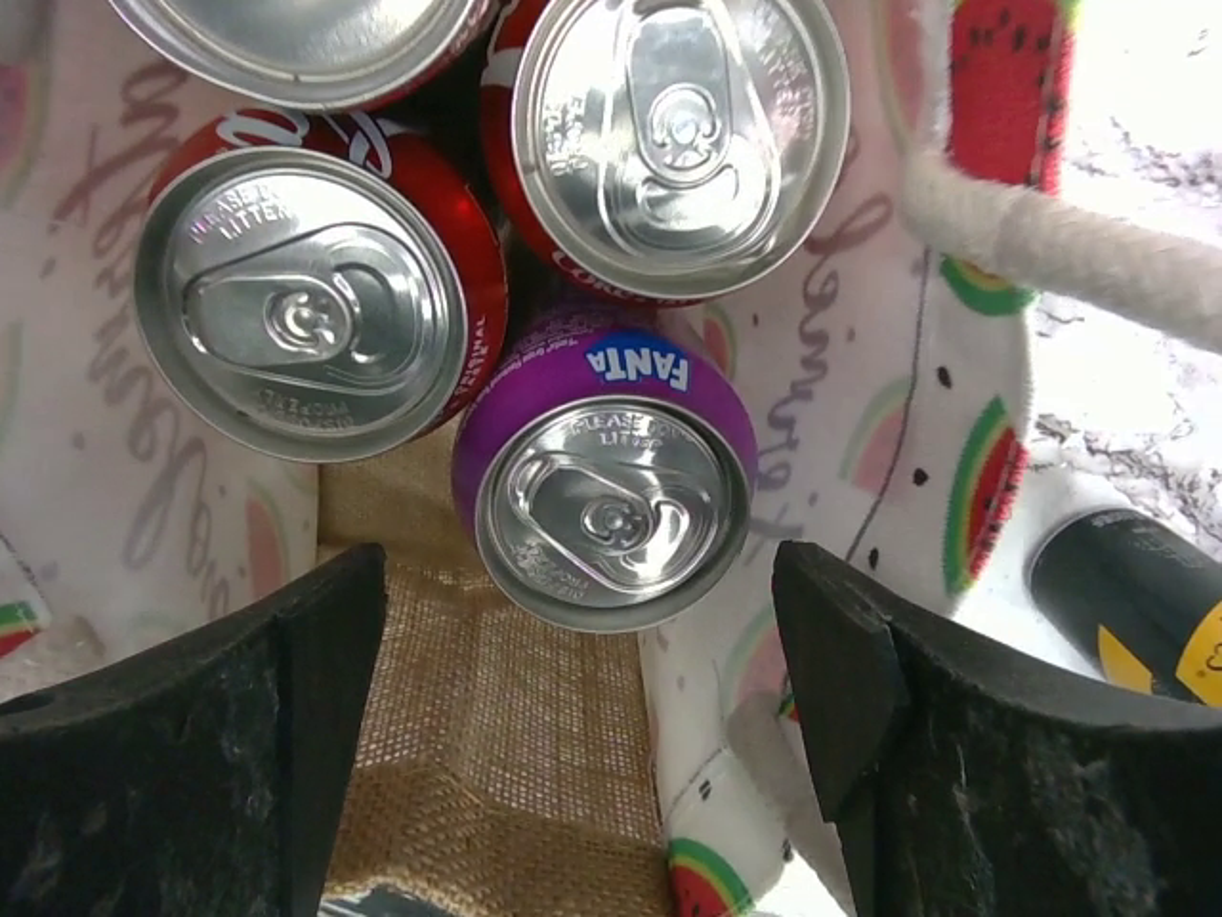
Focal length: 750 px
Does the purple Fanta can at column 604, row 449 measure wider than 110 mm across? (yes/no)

No.

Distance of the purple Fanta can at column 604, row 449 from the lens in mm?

Roughly 140 mm.

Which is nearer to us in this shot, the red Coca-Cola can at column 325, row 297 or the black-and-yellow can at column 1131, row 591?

The red Coca-Cola can.

